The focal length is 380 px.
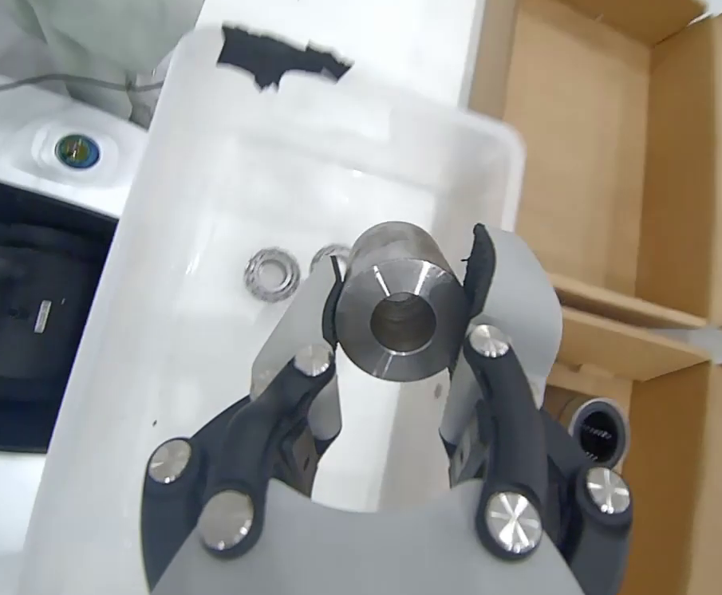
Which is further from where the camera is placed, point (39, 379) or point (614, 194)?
point (39, 379)

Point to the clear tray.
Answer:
(494, 156)

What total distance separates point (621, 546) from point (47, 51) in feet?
3.863

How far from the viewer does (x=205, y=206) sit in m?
0.273

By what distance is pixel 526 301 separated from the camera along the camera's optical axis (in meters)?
0.095

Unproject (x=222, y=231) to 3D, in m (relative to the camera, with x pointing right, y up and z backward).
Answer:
(-0.101, 0.047, -0.275)

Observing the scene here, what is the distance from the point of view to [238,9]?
28.3cm

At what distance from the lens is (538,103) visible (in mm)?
326

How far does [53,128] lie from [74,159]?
0.170ft

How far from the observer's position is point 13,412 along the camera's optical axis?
0.514m

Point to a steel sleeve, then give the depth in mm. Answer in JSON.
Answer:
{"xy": [400, 321], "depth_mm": 113}

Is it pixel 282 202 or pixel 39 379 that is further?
pixel 39 379

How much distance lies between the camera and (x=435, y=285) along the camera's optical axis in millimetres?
107

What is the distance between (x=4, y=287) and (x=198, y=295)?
1.477 feet

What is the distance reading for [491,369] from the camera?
0.272ft

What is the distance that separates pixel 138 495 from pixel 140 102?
1.884ft

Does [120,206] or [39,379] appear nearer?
[120,206]

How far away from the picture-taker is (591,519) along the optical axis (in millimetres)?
67

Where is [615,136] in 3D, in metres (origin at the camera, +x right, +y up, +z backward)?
(0.250, 0.158, -0.341)
